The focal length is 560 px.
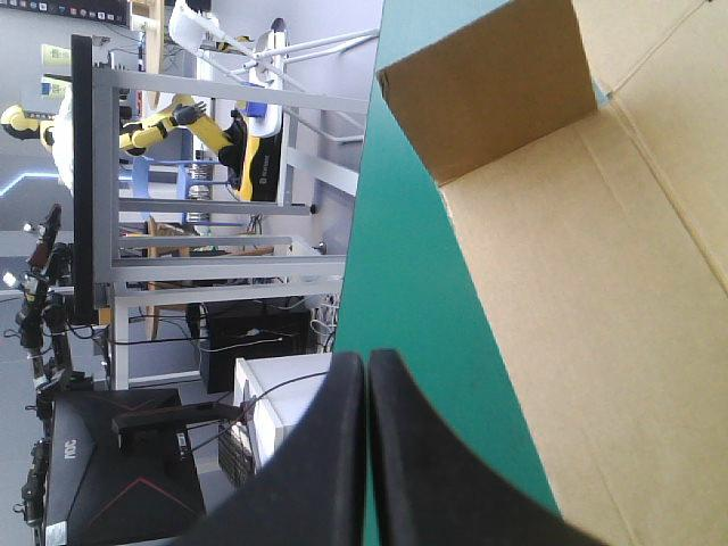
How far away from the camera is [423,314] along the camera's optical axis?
437mm

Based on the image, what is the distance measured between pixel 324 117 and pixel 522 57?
2.344m

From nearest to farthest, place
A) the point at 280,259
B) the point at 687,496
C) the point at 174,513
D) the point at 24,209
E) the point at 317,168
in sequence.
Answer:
the point at 687,496
the point at 174,513
the point at 280,259
the point at 317,168
the point at 24,209

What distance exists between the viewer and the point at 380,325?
50.5 centimetres

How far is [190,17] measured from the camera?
2182 mm

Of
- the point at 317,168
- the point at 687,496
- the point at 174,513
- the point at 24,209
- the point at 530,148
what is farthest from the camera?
the point at 24,209

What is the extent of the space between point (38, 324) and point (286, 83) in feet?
3.941

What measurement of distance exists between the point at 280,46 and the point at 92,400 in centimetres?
144.5

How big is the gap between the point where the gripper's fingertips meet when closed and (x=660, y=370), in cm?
18.4

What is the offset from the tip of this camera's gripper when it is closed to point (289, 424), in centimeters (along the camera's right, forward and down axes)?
(-18.2, 133.7, 43.4)

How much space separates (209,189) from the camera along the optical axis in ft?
12.672

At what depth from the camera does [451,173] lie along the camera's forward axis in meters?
0.330

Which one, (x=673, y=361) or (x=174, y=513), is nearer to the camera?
(x=673, y=361)

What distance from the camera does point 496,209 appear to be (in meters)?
0.328

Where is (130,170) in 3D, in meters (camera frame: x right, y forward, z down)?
(-1.441, 3.561, -0.472)

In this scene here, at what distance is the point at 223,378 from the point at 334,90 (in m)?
1.271

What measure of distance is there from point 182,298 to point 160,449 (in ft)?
1.469

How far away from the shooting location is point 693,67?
238 millimetres

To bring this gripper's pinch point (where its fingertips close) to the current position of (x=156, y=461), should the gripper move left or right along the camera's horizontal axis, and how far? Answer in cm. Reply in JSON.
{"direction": "left", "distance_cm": 52.5}

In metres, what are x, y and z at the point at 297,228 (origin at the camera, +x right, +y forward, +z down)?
(-0.316, 2.864, -0.086)

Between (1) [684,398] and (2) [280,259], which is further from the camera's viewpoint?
(2) [280,259]

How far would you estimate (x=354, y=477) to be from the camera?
78 mm

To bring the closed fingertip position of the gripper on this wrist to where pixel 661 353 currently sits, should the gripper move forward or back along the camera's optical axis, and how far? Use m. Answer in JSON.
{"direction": "forward", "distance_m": 0.128}

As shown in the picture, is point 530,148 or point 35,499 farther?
point 35,499

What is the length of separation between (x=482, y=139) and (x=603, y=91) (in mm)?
64

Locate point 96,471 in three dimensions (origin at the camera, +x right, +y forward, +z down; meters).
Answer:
(-0.652, 1.410, 0.563)

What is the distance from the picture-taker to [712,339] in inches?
9.03
